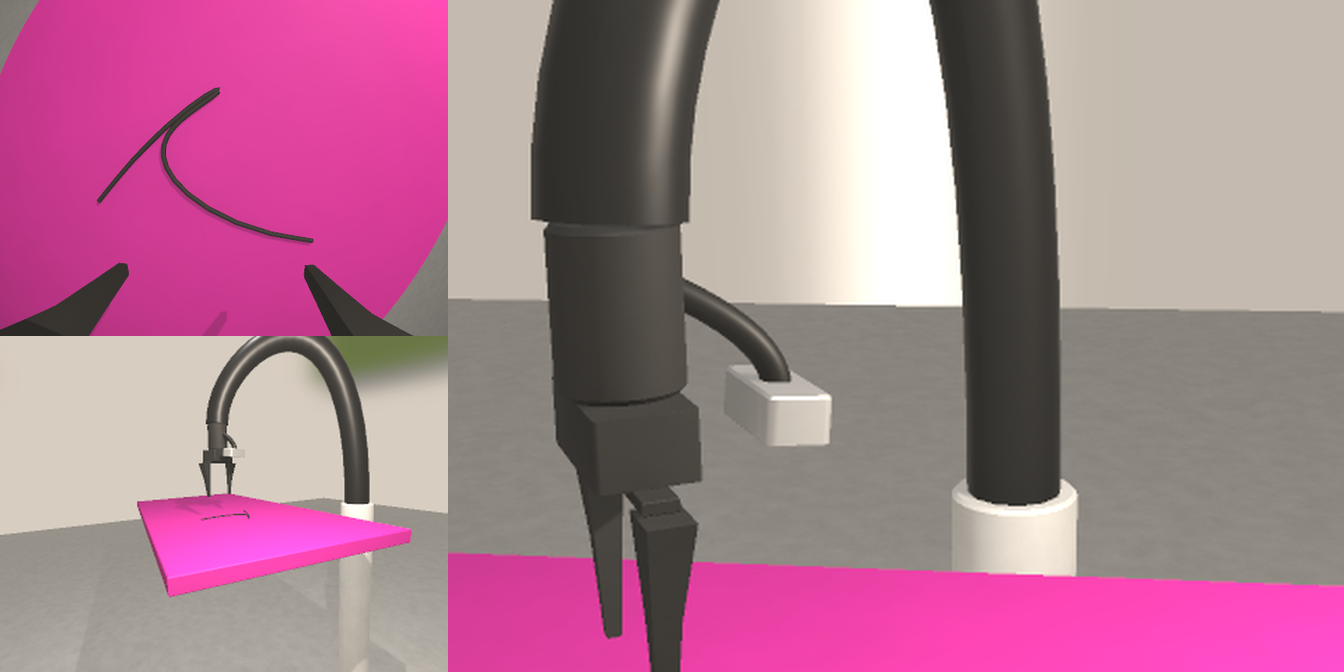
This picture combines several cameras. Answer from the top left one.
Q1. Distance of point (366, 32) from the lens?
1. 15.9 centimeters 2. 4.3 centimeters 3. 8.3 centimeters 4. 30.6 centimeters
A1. 1

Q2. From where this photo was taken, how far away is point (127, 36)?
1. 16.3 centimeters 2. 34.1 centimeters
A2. 1

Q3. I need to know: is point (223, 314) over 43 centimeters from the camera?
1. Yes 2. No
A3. 2

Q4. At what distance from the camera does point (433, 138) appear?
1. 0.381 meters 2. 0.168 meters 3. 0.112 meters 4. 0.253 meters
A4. 2

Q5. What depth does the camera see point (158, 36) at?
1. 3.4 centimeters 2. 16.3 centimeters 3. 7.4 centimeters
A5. 2

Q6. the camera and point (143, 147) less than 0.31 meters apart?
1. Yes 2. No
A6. 1

